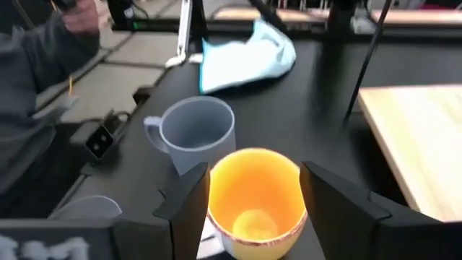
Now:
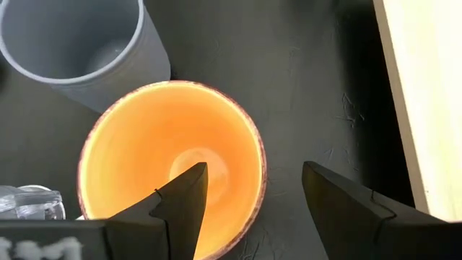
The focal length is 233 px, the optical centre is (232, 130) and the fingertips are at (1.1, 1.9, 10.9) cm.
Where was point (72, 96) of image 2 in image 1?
[175, 162]
